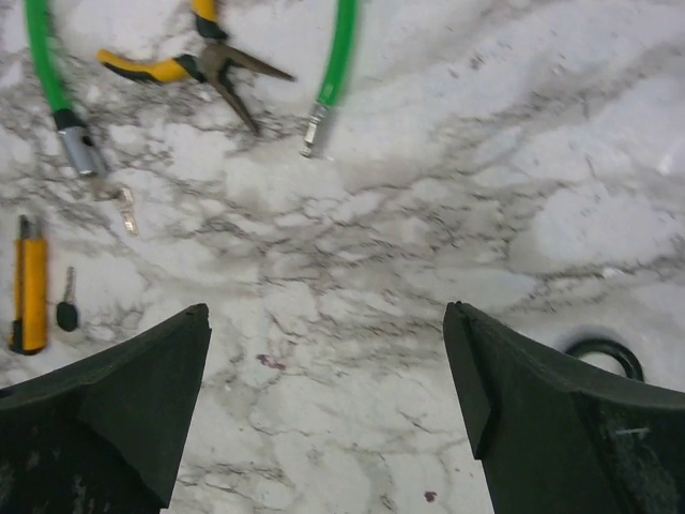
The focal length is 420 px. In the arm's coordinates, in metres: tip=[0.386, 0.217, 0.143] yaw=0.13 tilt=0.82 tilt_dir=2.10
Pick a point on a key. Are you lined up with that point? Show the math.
Key: at (67, 315)
Going straight down, the gripper lands at: (414, 267)
Offset right in the image ≈ -0.325 m
Offset up in the image ≈ -0.059 m
Image right, in the arm's axes = (cos(yaw), sin(yaw)) = (cos(0.13), sin(0.13)) = (0.992, 0.130)
Image up, in the arm's axes = (-sin(yaw), cos(yaw)) = (-0.130, 0.992)
Move = offset right × image right + offset up × image up = -0.325 × (0.992, 0.130) + (-0.059) × (-0.130, 0.992) = (-0.315, -0.101) m
Target = tip + move = (0.386, 0.217) + (-0.315, -0.101) = (0.071, 0.116) m
Distance to move = √((-0.315)² + (-0.101)²) = 0.331 m
Lined up (within 0.02 m)? 0.331 ≥ 0.02, so no
